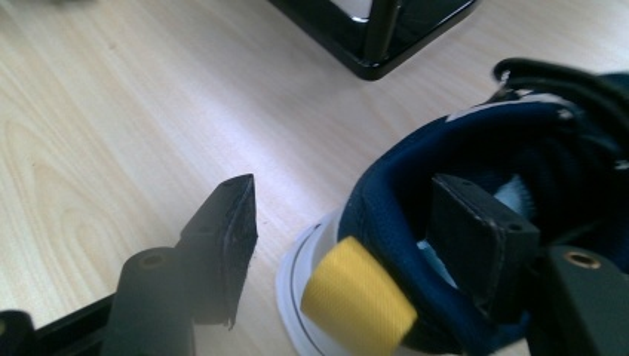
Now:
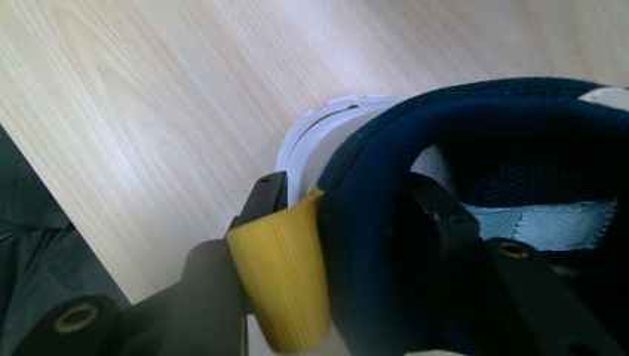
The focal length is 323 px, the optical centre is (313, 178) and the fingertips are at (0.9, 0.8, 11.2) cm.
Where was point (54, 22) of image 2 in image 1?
[1, 132]
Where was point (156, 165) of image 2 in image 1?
[69, 248]
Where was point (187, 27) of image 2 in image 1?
[128, 133]
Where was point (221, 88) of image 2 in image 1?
[151, 176]
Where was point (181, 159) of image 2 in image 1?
[99, 240]
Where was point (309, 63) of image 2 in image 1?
[230, 157]
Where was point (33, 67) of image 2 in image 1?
out of view
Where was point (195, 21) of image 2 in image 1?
[135, 129]
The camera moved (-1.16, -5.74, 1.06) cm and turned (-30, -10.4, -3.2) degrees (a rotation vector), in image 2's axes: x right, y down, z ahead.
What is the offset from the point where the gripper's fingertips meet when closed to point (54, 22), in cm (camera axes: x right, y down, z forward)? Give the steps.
In image 1: (1, 132)
Lens distortion: small
Corrected for the turn = (1, 132) rotated by (30, 10.4, 3.2) degrees = (49, -69)
Shift in y = -69 - 22 = -91 px
Pixels from centre = -69 - 178 = -247 px
Depth = (focal length × move down - pixels from centre × move ahead) / shift = (323 × (-5.74) - (-247) × 1.06) / (-91) = (-1854.02 - (-261.82)) / (-91) = -1592.2 / (-91) = 17.5 cm
Right of the camera ≈ -14.2 cm
Down from the camera ≈ -8.5 cm
Offset = (right, down, depth) - fingertips = (-14.2, -8.5, 17.5) - (0.9, 0.8, 11.2) = (-15.1, -9.3, 6.3) cm
Between the fingers? no
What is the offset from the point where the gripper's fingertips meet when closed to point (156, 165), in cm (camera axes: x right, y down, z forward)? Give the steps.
In image 1: (69, 248)
Lens distortion: small
Corrected for the turn = (69, 248) rotated by (30, 10.4, 3.2) degrees = (146, 64)
Shift in y = 64 - 165 = -101 px
Pixels from centre = 64 - 178 = -114 px
Depth = (focal length × move down - pixels from centre × move ahead) / shift = (323 × (-5.74) - (-114) × 1.06) / (-101) = (-1854.02 - (-120.84)) / (-101) = -1733.18 / (-101) = 17.2 cm
Right of the camera = (x - centre x) × depth / focal length = (156 - 313) × 17.2 / 323 = -8.4 cm
Down from the camera = (y - centre y) × depth / focal length = (165 - 178) × 17.2 / 323 = -0.7 cm
Offset = (right, down, depth) - fingertips = (-8.4, -0.7, 17.2) - (0.9, 0.8, 11.2) = (-9.3, -1.5, 6.0) cm
Between the fingers? no
